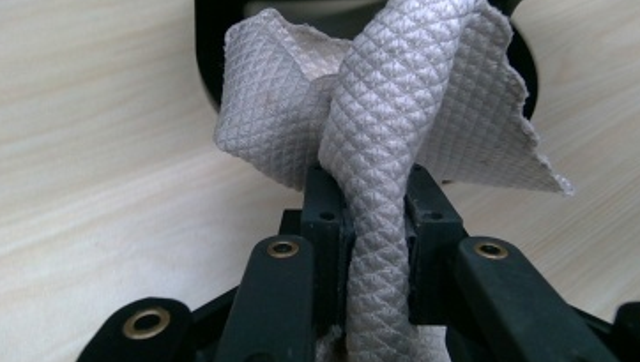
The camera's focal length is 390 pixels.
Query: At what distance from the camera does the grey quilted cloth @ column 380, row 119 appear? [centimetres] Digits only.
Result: 8.3
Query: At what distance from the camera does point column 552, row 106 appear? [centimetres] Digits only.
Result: 29.2
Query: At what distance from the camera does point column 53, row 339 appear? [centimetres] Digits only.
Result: 18.4
